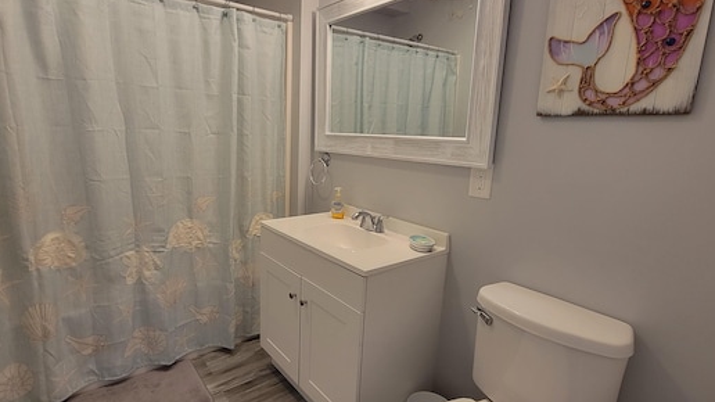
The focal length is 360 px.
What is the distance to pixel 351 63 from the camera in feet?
6.43

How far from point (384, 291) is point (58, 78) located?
5.24 feet

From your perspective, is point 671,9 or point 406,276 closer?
point 671,9

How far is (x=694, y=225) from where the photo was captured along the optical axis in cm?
103

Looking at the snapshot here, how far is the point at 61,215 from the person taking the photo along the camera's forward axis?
151cm

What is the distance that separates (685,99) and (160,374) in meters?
2.39

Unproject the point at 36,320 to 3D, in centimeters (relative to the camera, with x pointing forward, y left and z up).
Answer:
(150, 141, -53)

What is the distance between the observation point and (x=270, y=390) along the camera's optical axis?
185 centimetres

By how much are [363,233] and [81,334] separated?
1.43 metres

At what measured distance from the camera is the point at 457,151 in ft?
4.79

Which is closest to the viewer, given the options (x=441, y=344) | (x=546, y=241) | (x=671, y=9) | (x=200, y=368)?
(x=671, y=9)

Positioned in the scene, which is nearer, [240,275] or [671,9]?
[671,9]

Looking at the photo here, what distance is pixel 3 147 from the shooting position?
134cm

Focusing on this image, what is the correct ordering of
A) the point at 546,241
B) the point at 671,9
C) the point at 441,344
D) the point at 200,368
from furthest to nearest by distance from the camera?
the point at 200,368 > the point at 441,344 > the point at 546,241 > the point at 671,9

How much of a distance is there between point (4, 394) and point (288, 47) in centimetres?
216

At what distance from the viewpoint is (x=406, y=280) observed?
4.72ft

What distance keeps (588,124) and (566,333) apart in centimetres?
63

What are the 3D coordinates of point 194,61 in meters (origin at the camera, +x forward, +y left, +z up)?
(1.76, 0.82, 0.70)

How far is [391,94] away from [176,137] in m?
1.10

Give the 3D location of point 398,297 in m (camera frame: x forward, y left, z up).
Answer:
(1.42, -0.15, -0.37)

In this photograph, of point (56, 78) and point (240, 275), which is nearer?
point (56, 78)

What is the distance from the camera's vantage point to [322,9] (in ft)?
6.52

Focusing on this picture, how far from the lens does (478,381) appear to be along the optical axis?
131 cm
